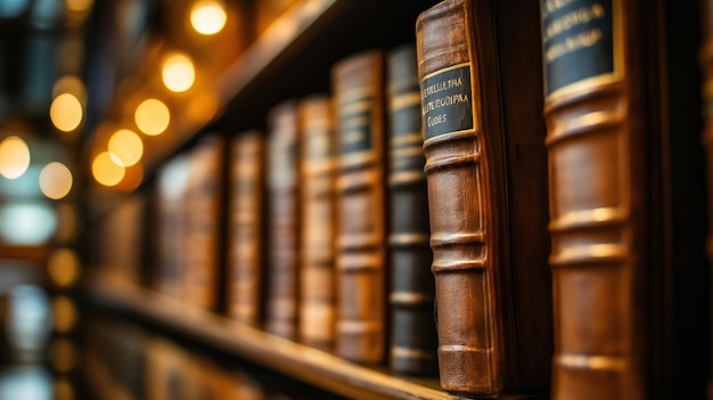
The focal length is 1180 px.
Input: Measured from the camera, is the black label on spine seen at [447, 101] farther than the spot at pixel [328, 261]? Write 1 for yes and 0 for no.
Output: 0
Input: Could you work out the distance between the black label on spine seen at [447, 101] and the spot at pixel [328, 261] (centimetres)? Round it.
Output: 31 cm
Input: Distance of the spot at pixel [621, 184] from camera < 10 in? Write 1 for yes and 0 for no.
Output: 0
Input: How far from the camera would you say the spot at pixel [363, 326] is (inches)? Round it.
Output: 36 in
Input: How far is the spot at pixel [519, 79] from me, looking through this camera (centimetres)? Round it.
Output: 74 cm
